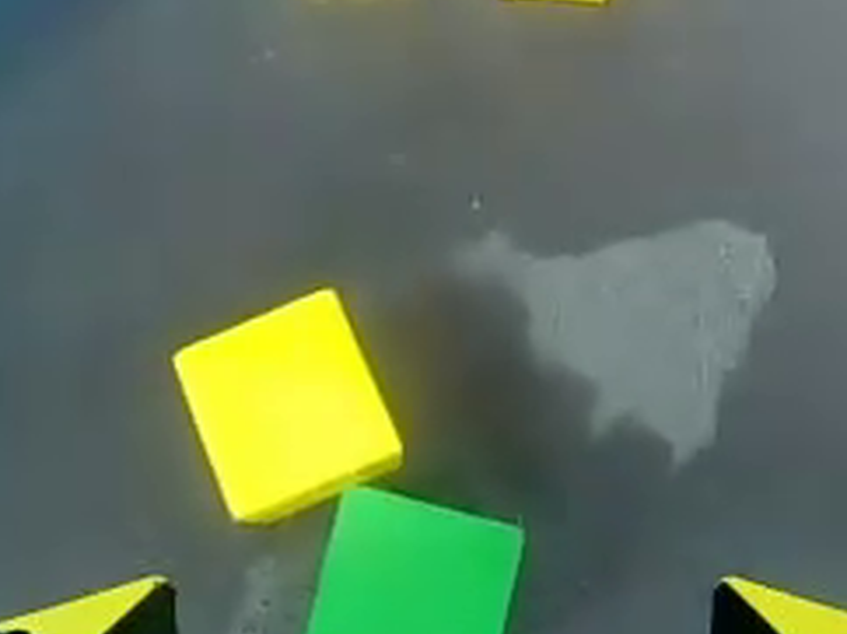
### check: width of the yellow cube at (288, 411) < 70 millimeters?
yes

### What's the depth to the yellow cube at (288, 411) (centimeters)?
11 centimeters

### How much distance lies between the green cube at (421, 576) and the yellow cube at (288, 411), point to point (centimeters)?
3 centimeters

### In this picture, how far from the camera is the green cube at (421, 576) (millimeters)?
106 millimeters

